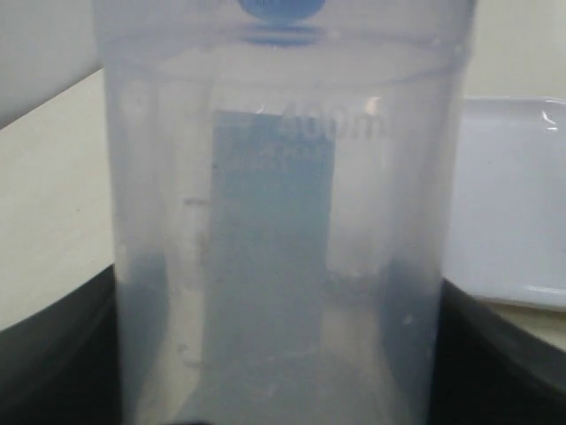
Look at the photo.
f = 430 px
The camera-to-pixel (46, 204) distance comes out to 11.6 inches.
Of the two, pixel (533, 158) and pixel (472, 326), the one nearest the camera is pixel (472, 326).
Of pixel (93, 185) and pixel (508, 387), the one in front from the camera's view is pixel (508, 387).
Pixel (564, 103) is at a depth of 12.3 inches.
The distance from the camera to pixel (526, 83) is 13.8 inches.
